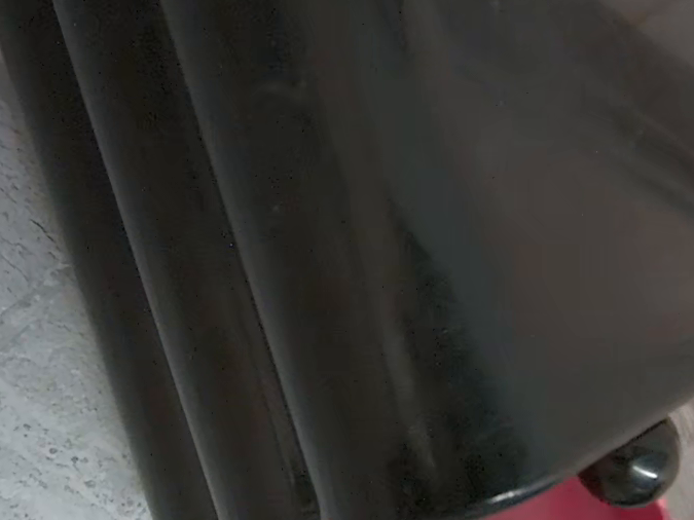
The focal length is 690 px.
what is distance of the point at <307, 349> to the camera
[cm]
14.2cm
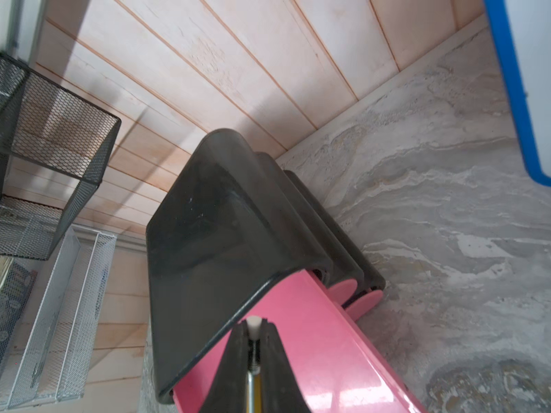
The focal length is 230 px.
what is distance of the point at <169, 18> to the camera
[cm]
27.5cm
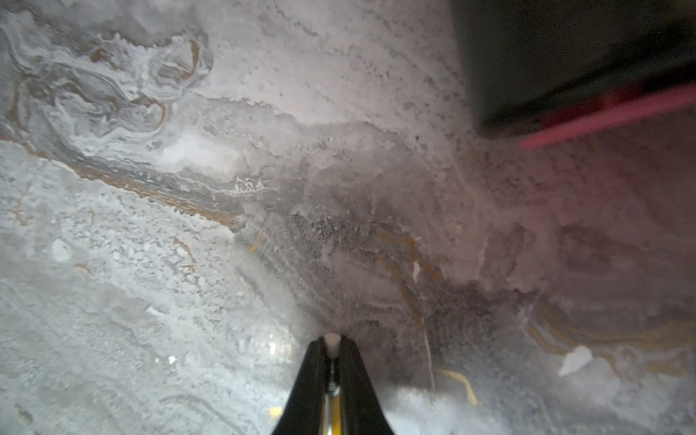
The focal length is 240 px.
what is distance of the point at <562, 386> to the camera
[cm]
8.8cm
